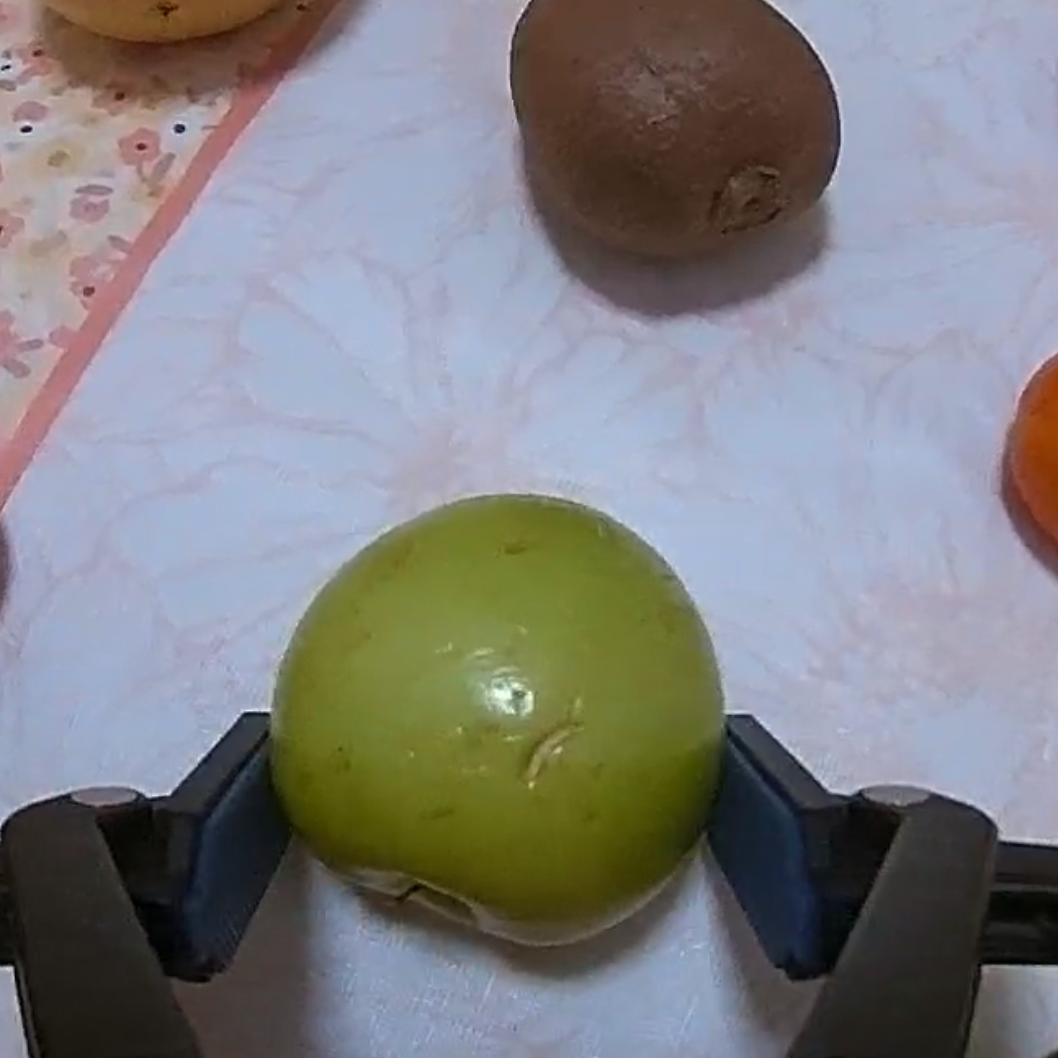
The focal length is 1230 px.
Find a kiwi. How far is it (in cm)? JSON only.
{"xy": [677, 113], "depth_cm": 18.2}
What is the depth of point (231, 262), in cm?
21.1
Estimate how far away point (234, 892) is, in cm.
11.2
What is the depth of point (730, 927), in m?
0.159
